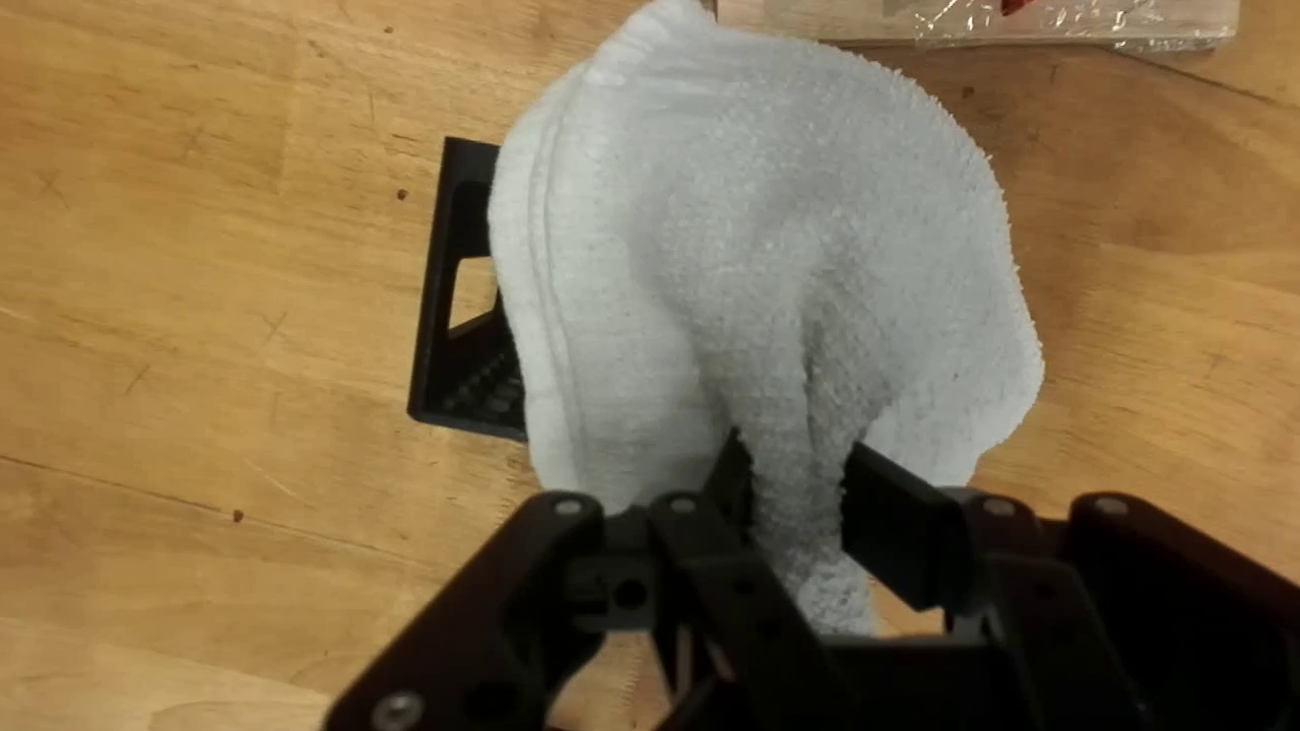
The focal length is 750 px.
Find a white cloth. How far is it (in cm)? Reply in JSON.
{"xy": [746, 211], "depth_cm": 14.9}
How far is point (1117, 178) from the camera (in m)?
0.33
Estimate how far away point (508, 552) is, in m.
0.11
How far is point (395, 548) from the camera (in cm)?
35.3
